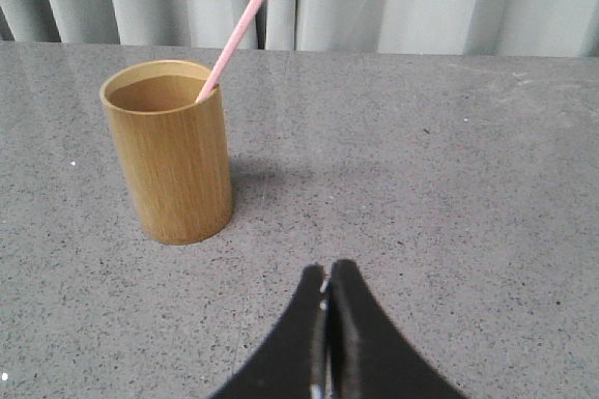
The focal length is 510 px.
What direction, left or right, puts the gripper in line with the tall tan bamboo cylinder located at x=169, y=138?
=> The answer is left.
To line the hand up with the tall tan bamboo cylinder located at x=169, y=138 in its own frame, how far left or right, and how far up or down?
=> Shift 114 millimeters to the left and 37 millimeters down.
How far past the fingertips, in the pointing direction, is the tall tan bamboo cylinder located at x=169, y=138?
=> 237 millimeters.
